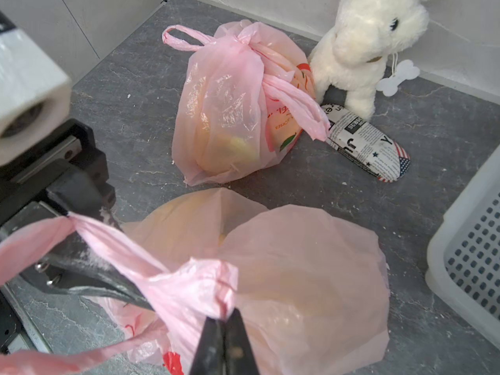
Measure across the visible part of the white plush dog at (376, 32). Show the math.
Physical span ≈ 10.0 cm
Edges: (337, 11), (406, 48)
Span in pixels = √((406 - 337)² + (48 - 11)²) = 78 px
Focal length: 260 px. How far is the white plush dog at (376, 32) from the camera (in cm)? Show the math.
Depth = focal length × physical span / span in pixels = 260 × 10.0 / 78 = 33.3 cm
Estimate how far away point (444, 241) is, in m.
0.268
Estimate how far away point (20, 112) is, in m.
0.073
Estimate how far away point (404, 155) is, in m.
0.394
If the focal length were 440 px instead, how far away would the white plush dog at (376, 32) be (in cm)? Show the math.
Depth = focal length × physical span / span in pixels = 440 × 10.0 / 78 = 56.4 cm
